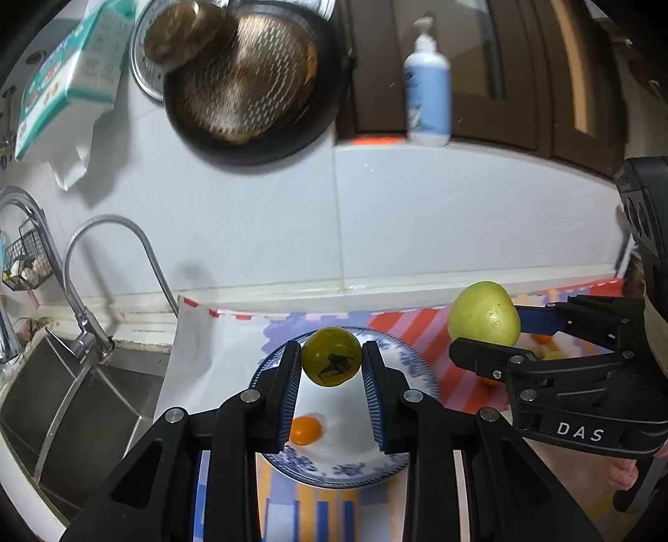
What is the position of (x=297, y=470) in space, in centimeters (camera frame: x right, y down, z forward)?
(-3.2, 17.5, 19.1)

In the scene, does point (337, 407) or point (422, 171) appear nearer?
point (337, 407)

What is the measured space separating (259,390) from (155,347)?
1.355 ft

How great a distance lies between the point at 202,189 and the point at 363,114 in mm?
245

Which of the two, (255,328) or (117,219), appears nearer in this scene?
(117,219)

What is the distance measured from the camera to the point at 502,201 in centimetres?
29.8

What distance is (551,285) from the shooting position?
0.357 meters

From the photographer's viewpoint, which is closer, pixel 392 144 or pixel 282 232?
pixel 392 144

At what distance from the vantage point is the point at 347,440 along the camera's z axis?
0.225 m

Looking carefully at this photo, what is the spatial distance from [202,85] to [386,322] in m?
0.388

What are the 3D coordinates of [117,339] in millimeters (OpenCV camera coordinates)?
(-434, 113, 377)

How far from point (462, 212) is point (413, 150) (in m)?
0.112

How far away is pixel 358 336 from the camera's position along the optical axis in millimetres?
339

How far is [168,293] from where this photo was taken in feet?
0.905

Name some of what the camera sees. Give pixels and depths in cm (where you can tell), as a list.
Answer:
- steel sink (63, 400)
- pan (255, 84): 19.1 cm
- pump bottle (428, 92): 23.2 cm
- small green tomato (331, 362): 10.5 cm
- small orange fruit (306, 430): 21.7 cm
- apple (484, 319): 12.0 cm

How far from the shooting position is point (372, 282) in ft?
1.230

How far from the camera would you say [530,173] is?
0.879 feet

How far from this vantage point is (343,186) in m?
0.299
